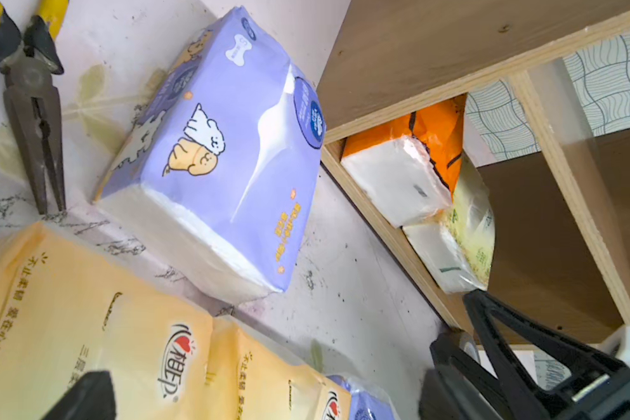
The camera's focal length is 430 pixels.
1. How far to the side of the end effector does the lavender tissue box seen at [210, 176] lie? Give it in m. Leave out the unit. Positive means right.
-0.028
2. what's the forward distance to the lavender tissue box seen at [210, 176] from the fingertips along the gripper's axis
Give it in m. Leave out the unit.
0.115
